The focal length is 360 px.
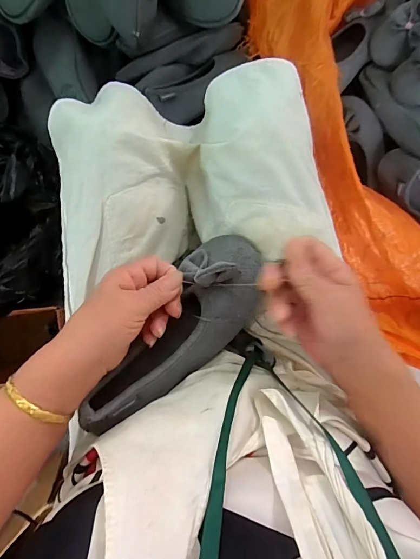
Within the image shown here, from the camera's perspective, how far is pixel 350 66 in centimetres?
68.4

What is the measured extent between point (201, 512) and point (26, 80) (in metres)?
0.786

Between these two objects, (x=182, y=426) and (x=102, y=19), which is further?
(x=102, y=19)

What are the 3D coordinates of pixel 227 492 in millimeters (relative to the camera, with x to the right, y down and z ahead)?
(11, 129, 222)

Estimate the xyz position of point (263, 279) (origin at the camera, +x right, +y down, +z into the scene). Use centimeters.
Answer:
(4.7, 0.0, 32.0)

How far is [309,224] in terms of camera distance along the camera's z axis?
38.3 cm

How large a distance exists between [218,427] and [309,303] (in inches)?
5.06

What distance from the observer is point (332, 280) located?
0.321m

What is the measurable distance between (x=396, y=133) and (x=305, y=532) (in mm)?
715

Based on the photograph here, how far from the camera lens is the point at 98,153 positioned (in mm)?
367

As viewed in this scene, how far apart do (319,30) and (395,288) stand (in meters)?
0.485

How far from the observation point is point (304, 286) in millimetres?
314

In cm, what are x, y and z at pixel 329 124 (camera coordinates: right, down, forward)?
(18.7, -24.2, 56.8)

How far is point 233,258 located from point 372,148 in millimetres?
499

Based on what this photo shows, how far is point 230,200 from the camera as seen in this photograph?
392 mm

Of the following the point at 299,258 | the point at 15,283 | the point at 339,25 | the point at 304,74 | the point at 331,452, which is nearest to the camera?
the point at 331,452

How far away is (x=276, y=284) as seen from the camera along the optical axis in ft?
1.049

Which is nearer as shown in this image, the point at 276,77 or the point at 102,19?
the point at 276,77

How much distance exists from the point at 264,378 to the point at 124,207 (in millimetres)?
221

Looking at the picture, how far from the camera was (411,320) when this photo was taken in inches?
30.76

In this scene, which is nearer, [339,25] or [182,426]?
[182,426]

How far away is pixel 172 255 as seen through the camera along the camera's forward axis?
0.413 metres

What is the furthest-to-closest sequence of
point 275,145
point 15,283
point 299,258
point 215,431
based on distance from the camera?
point 15,283 → point 275,145 → point 299,258 → point 215,431
